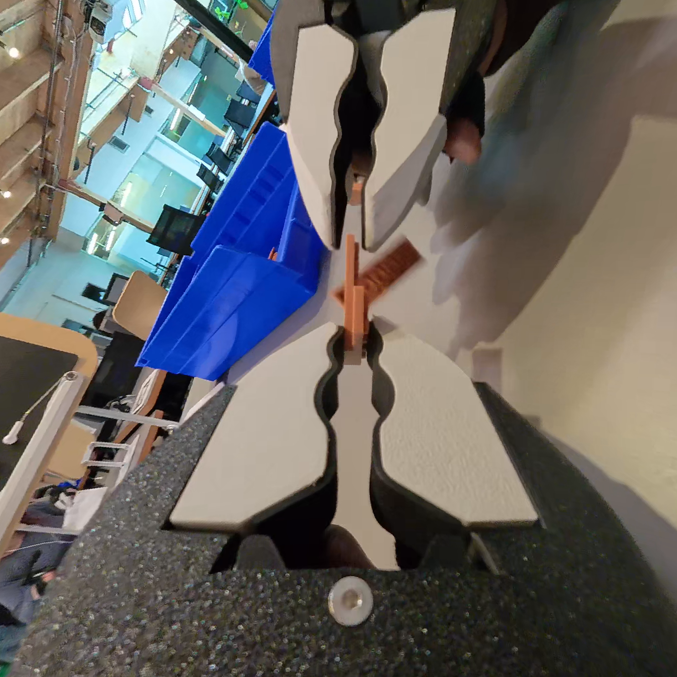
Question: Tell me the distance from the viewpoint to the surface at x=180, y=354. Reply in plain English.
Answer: That's 18.7 inches.

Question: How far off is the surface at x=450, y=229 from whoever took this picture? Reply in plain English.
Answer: About 9.2 inches.

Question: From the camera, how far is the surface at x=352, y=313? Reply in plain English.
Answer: Around 5.0 inches.

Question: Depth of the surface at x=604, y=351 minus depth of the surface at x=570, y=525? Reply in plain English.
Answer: Just about 2.7 inches.

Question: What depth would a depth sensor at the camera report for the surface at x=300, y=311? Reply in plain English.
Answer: 15.3 inches from the camera.

